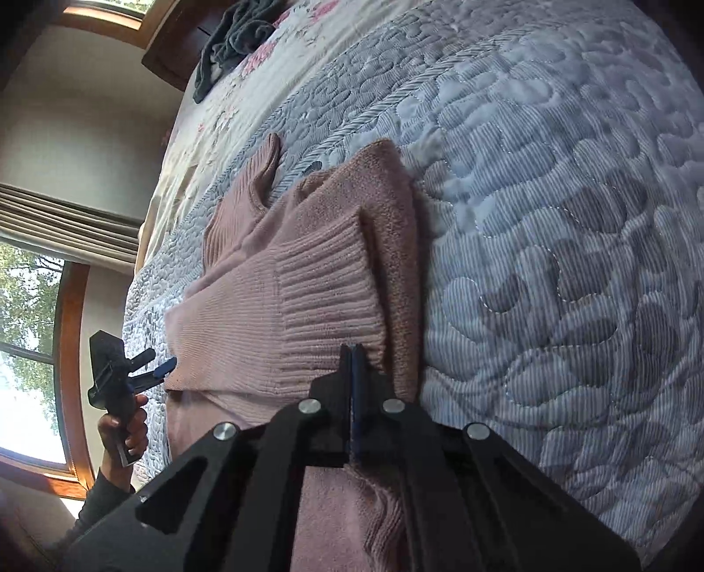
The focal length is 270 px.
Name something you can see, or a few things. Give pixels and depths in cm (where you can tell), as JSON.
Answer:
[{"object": "ribbed cuff", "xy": [325, 299], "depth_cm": 13.0}, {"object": "dark garment", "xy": [232, 39]}]

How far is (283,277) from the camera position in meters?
0.158

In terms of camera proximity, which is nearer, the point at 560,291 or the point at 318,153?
the point at 560,291

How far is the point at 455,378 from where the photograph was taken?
0.091 meters

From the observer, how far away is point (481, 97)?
3.99 inches

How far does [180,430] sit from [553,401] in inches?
18.10

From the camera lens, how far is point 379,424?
7.5 cm

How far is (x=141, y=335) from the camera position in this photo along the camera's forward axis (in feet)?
1.973

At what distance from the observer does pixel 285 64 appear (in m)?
0.358

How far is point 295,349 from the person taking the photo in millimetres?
143

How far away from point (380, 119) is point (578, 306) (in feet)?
0.526

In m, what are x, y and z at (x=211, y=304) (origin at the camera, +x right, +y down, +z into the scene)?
(-0.151, 0.018, 0.261)

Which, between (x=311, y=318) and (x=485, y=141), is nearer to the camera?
(x=485, y=141)

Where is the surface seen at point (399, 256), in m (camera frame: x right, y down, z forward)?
(0.019, -0.013, 0.108)

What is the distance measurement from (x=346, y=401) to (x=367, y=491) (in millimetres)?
65

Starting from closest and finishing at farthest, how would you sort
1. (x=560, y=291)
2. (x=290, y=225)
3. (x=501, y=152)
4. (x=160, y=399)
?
(x=560, y=291), (x=501, y=152), (x=290, y=225), (x=160, y=399)

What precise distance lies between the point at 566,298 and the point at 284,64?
0.549 meters

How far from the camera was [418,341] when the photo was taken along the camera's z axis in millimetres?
105
